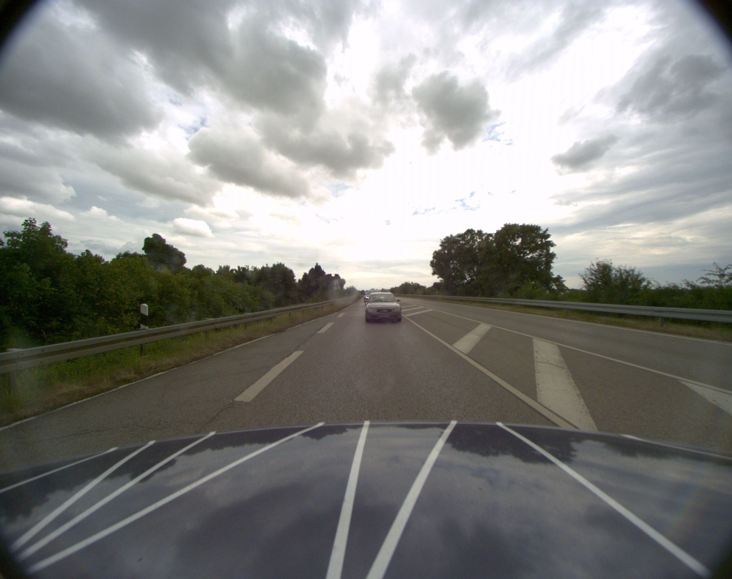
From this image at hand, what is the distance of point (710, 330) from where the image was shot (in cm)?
849

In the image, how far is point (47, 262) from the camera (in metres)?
11.7

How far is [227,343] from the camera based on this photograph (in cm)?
774

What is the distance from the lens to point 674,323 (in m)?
9.82

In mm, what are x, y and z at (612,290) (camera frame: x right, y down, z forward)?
(11451, -101, 11982)

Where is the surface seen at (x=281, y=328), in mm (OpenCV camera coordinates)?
(-3716, 1528, 11069)

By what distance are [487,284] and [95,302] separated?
30.6 m

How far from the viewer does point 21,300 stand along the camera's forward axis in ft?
34.8

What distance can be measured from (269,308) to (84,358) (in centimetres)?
2904

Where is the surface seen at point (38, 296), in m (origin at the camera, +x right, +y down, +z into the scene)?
(-13.94, 0.17, 10.91)

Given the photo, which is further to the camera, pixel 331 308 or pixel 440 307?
pixel 440 307

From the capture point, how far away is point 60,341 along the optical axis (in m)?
11.3

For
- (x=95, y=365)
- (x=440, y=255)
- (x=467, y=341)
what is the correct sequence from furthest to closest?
(x=440, y=255), (x=467, y=341), (x=95, y=365)

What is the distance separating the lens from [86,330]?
39.3ft

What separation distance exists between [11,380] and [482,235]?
1474 inches

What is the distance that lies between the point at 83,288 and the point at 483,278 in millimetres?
30523

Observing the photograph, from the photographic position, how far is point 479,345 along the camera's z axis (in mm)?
7348

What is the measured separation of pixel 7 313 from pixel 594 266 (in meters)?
25.6

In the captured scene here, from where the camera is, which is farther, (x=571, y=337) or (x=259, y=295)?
(x=259, y=295)

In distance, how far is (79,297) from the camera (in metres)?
12.3

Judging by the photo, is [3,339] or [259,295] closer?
[3,339]

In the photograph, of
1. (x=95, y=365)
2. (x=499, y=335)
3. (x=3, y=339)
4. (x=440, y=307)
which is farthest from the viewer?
(x=440, y=307)

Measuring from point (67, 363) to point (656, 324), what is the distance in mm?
15705
